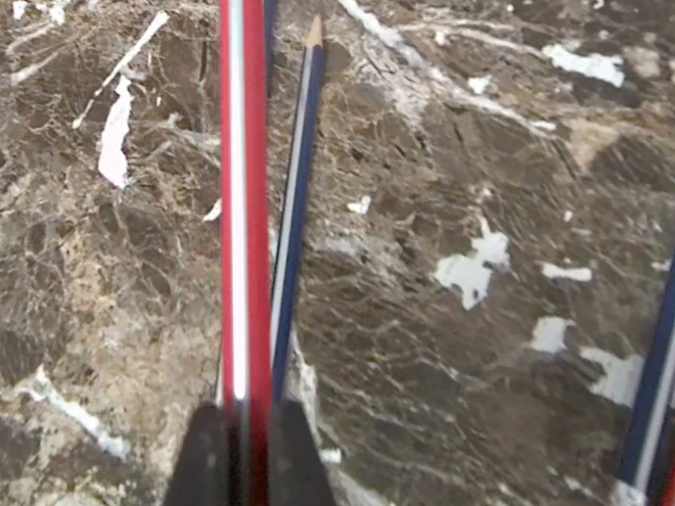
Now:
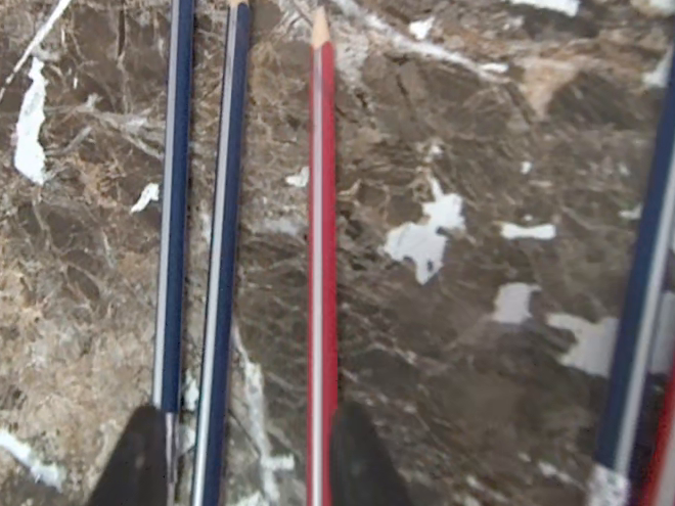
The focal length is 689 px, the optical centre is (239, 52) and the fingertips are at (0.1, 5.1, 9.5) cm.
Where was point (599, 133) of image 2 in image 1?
[636, 192]
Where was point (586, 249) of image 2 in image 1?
[619, 293]
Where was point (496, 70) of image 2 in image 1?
[545, 127]
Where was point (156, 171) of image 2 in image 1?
[228, 186]
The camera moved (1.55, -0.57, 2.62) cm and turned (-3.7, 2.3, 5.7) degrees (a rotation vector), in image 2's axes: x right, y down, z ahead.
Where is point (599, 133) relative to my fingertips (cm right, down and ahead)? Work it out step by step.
In image 1: (636, 192)
Lens distortion: small, but non-square pixels can throw off triangulation
Estimated depth ≈ 16.7 cm
Right of the camera ≈ 8.7 cm
Down from the camera ≈ 1.8 cm
Offset = (right, down, depth) − fingertips = (8.7, 1.8, 16.7) − (0.1, 5.1, 9.5) = (8.6, -3.3, 7.2) cm
If I closed now, would that point be between the fingertips? no
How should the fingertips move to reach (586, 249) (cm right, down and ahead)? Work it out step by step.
In image 1: (619, 293)
Lens distortion: small, but non-square pixels can throw off triangulation
Estimated depth ≈ 15.8 cm
Right of the camera ≈ 8.0 cm
Down from the camera ≈ 4.2 cm
Offset = (right, down, depth) − fingertips = (8.0, 4.2, 15.8) − (0.1, 5.1, 9.5) = (7.9, -0.9, 6.3) cm
If I closed now, would that point be between the fingertips? no
